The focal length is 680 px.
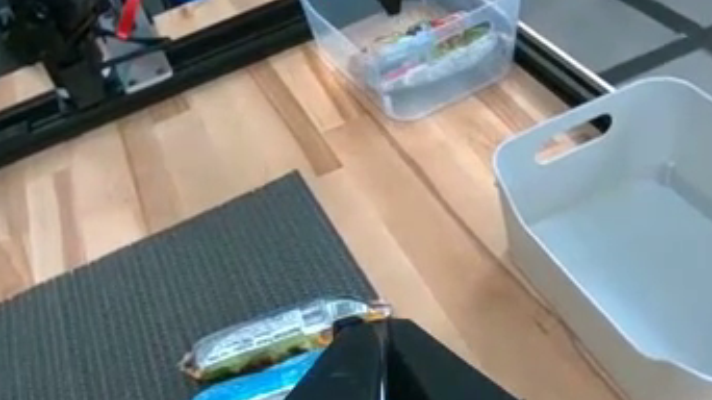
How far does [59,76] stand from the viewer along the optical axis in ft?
2.094

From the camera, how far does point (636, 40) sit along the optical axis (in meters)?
2.053

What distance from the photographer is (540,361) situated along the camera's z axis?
0.401 metres

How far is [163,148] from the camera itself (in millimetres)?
626

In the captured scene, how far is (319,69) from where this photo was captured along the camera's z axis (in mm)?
673

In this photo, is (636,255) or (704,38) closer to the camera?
(636,255)

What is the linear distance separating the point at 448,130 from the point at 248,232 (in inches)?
7.31

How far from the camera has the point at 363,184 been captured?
541 mm

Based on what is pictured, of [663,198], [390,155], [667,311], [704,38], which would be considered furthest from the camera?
[704,38]

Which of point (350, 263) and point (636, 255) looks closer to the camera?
point (636, 255)

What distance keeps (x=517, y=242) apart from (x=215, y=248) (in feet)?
0.746

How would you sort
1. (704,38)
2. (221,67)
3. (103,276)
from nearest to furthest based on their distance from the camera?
(103,276) → (221,67) → (704,38)

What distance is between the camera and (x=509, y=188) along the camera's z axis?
0.442 meters

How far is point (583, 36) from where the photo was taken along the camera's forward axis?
6.957 ft

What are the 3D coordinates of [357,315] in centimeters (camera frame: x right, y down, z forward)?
(0.0, 7.2, 41.7)

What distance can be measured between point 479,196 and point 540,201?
0.056m

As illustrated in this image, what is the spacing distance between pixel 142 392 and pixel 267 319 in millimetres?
98

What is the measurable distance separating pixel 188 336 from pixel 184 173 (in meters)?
0.179

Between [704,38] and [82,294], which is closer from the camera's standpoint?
[82,294]

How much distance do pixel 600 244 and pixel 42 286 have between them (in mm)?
417

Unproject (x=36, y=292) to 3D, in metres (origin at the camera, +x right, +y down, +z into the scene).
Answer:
(-0.251, 0.073, 0.518)

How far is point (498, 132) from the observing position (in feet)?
1.829

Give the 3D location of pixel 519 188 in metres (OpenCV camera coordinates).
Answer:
(0.106, -0.007, 0.448)
